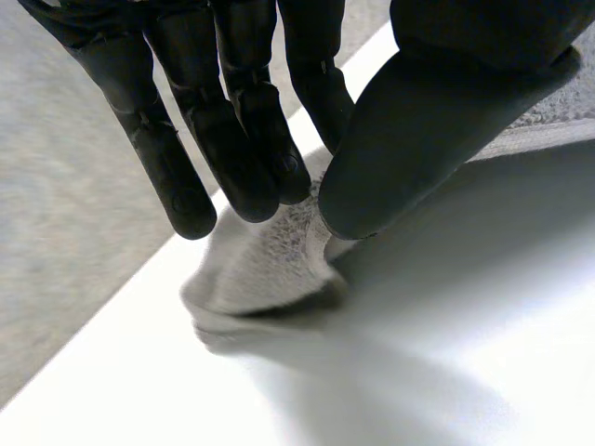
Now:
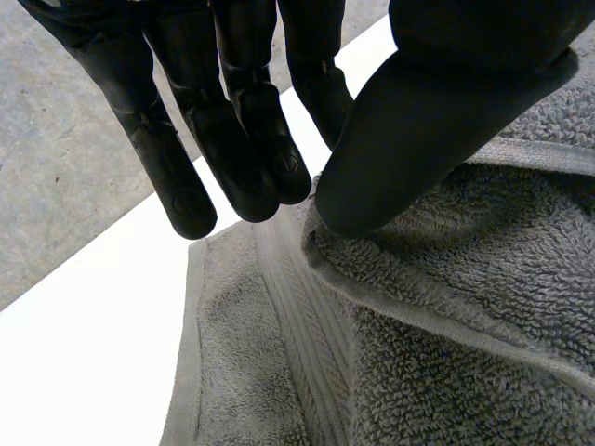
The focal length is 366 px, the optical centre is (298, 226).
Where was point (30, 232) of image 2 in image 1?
[9, 334]
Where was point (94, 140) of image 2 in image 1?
[73, 221]
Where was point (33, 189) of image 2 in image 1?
[9, 285]
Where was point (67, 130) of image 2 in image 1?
[42, 215]
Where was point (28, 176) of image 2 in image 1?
[2, 271]
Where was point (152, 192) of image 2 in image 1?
[142, 266]
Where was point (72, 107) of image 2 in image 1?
[46, 190]
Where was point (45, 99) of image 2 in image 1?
[15, 186]
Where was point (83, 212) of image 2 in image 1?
[68, 300]
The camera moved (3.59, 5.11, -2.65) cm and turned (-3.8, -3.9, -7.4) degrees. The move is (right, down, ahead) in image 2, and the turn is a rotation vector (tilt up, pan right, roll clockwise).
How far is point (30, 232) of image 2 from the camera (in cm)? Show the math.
Match in image 1: (9, 334)
Lens distortion: small
Corrected for the turn = (9, 334) rotated by (3.8, 3.9, 7.4) degrees = (42, 270)
Parallax in y = 270 − 232 = 38 px
Pixels from centre = 270 − 226 = 44 px
Depth = (focal length × move down − pixels from centre × move ahead) ÷ parallax = (366 × 5.11 − 44 × (-2.65)) ÷ 38 = (1870.26 − (-116.6)) ÷ 38 = 1986.86 ÷ 38 = 52.3 cm
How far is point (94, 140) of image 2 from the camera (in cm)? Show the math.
Match in image 1: (73, 221)
Lens distortion: small
Corrected for the turn = (73, 221) rotated by (3.8, 3.9, 7.4) degrees = (109, 171)
Parallax in y = 171 − 140 = 31 px
Pixels from centre = 171 − 226 = -55 px
Depth = (focal length × move down − pixels from centre × move ahead) ÷ parallax = (366 × 5.11 − (-55) × (-2.65)) ÷ 31 = (1870.26 − 145.75) ÷ 31 = 1724.51 ÷ 31 = 55.6 cm
